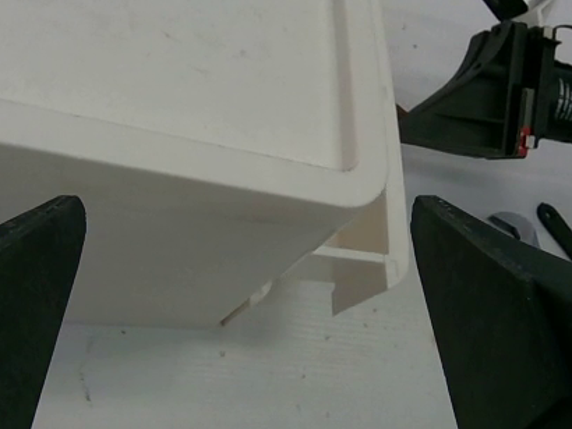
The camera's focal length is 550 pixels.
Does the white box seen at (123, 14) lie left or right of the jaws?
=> left
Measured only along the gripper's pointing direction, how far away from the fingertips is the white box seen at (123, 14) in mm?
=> 99
